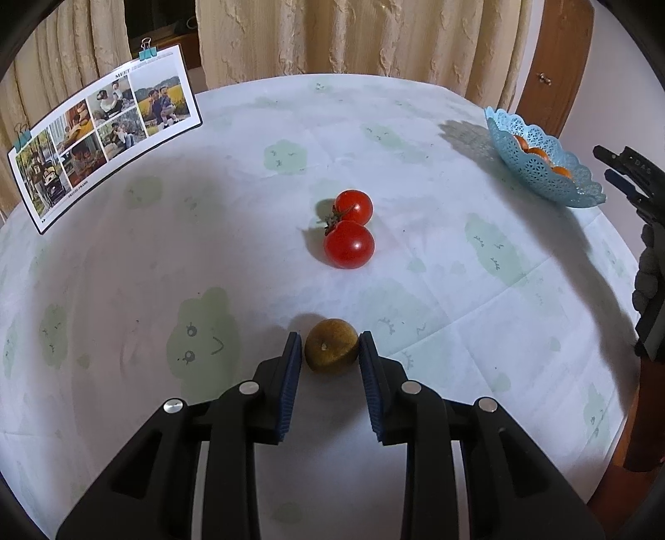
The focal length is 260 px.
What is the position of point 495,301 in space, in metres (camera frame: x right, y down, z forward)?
(0.112, 0.018, 0.146)

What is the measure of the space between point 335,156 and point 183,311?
0.622 ft

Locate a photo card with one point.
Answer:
(104, 137)

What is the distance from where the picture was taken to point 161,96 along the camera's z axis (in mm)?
222

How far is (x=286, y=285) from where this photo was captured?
0.478 ft

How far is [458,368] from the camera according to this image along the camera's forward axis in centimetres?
12.2

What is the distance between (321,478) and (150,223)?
21.7cm

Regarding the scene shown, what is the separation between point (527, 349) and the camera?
0.412 feet

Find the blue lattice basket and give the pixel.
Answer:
(544, 166)

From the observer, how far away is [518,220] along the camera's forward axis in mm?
195

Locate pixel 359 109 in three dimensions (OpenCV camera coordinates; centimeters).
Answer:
(4.2, -23.7, 31.1)

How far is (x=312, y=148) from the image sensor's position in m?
0.237

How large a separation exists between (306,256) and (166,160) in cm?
22.5

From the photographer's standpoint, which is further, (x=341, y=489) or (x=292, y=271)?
(x=292, y=271)

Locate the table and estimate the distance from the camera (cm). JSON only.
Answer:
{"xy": [457, 290], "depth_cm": 14.9}

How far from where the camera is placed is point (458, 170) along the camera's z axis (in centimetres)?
23.3

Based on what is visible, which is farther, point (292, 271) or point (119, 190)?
point (119, 190)

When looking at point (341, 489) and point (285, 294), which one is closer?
point (341, 489)

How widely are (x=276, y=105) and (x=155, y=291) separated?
317 mm

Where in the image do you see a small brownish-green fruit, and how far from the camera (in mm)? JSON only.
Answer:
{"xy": [331, 345], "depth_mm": 110}

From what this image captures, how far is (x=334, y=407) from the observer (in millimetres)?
110
